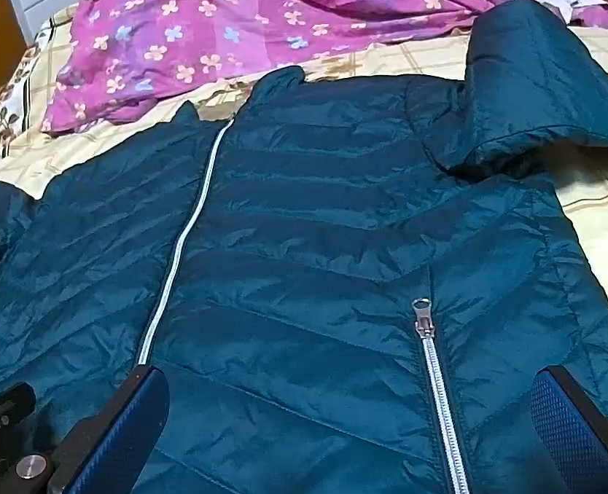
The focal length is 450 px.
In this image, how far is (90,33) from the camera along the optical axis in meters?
0.83

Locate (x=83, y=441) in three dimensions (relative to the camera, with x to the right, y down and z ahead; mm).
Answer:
(-45, 39, 77)

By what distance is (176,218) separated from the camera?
0.40 m

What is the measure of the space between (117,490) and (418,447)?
0.14 m

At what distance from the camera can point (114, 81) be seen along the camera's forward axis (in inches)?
32.64

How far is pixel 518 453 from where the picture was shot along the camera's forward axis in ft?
0.54

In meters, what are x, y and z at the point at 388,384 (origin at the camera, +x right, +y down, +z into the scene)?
(0.040, 0.067, 0.209)

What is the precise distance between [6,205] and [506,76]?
0.56 meters

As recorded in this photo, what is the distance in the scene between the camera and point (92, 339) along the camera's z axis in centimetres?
29.1

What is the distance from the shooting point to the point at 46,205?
499 millimetres

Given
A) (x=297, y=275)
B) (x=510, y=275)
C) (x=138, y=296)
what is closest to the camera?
(x=510, y=275)

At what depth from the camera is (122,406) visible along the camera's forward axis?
89mm

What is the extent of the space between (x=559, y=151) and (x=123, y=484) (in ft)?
1.35

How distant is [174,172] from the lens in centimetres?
47.4

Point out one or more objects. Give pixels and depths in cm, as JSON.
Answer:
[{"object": "teal quilted puffer jacket", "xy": [310, 281], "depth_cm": 27.7}]

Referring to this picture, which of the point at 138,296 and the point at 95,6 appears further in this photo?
the point at 95,6

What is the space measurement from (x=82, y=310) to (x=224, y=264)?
12.1 cm

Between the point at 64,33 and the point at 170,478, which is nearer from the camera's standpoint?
the point at 170,478
